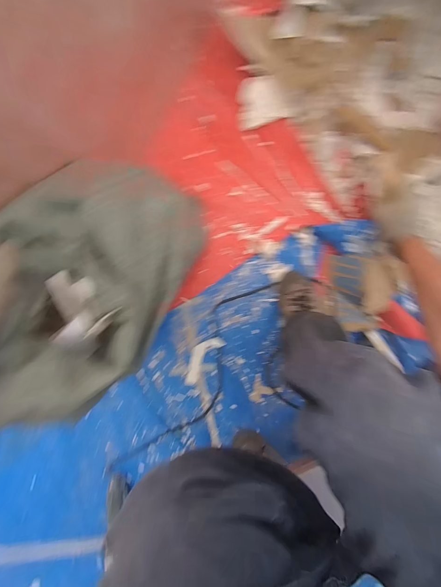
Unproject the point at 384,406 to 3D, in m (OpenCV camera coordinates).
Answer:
(0.134, 0.092, 0.215)

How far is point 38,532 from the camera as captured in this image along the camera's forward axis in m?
0.734

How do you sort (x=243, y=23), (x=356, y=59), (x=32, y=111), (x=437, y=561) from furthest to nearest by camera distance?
(x=356, y=59) > (x=243, y=23) > (x=32, y=111) > (x=437, y=561)

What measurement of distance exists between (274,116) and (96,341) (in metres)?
0.638

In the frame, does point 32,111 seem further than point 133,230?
No

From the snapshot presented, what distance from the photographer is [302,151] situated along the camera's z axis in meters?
0.661

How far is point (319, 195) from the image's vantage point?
643 millimetres

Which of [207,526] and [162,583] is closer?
[162,583]

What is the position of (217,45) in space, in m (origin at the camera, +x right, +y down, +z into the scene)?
(-0.007, -0.579, 0.623)

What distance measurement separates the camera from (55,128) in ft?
1.291

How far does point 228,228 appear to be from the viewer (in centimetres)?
66.6

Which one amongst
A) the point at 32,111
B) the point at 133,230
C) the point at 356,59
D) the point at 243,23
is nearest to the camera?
the point at 32,111

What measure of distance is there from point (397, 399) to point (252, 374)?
0.502m

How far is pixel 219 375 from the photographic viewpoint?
27.49 inches

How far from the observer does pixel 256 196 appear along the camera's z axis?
64.9cm

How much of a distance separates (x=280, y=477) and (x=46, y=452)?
2.188 ft

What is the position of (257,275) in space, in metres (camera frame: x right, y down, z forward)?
(0.095, -0.048, 0.686)

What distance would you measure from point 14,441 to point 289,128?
1077mm

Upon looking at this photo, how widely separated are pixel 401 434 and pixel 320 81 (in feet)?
2.418

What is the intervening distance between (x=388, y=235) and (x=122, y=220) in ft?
1.842

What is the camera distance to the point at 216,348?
2.285 ft

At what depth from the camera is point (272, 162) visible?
651mm

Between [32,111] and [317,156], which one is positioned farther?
[317,156]
